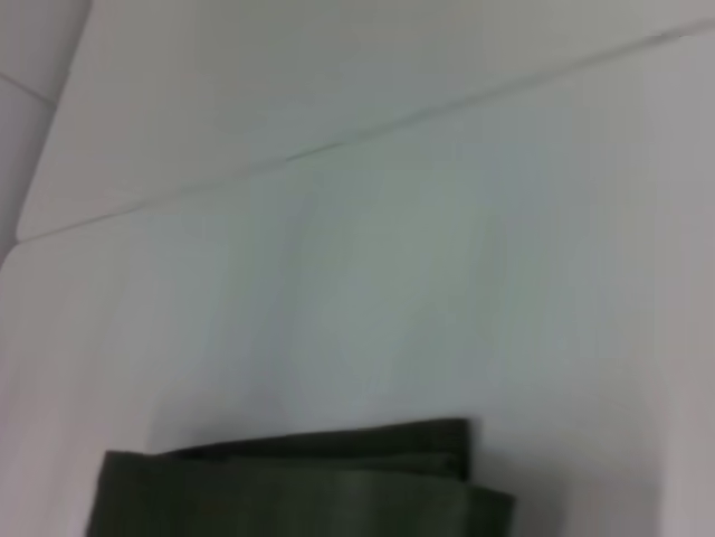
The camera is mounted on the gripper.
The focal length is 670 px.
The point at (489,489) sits 267 millimeters from the camera.
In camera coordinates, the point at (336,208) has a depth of 436 millimeters.
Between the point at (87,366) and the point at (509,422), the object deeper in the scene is the point at (87,366).
